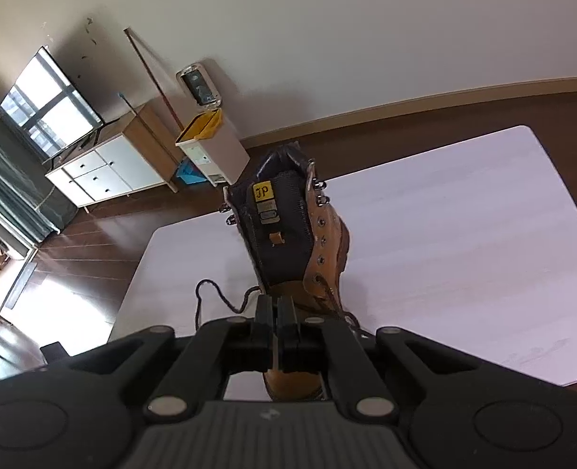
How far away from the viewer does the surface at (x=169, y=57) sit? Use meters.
Estimated at 1.681 meters.
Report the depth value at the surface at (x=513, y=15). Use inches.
The surface at (x=513, y=15) sits about 39.7 inches away.
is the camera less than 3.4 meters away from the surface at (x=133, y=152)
yes
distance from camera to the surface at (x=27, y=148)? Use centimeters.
It's about 257.4 centimeters away.
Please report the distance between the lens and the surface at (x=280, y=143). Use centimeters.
Approximately 198.9 centimeters.
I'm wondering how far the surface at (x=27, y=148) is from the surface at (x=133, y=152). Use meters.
I get 1.651 meters.
